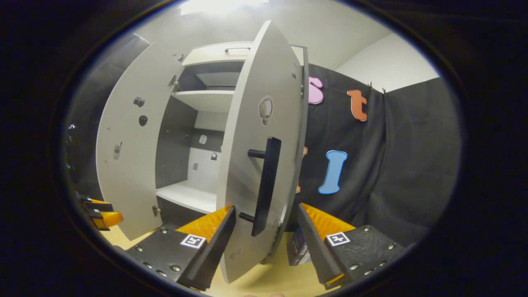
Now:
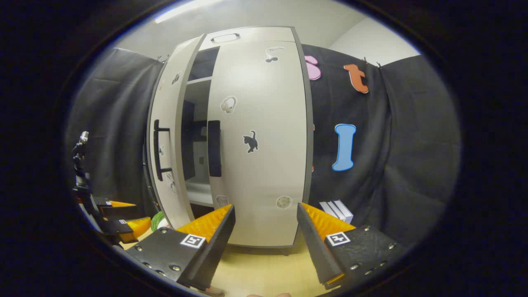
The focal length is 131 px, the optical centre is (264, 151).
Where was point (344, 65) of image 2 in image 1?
[348, 90]
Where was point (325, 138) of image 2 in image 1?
[315, 163]
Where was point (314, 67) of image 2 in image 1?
[318, 91]
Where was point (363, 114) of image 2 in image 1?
[357, 142]
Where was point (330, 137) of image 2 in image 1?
[320, 162]
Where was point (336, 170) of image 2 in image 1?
[322, 193]
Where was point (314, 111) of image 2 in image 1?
[310, 135]
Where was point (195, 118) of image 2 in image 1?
[196, 125]
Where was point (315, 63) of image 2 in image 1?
[319, 87]
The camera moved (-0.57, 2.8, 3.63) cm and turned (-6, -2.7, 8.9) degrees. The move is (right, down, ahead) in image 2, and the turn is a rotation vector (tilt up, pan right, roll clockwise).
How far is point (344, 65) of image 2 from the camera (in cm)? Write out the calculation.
In image 1: (348, 90)
Lens distortion: too large to triangulate
Estimated depth ~ 58.7 cm
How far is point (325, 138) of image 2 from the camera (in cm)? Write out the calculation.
In image 1: (315, 163)
Lens distortion: small
Corrected for the turn = (315, 163) rotated by (6, 2.7, -8.9) degrees = (322, 141)
Shift in x = 322 - 325 = -3 px, too small to triangulate
Estimated depth ~ 71.5 cm
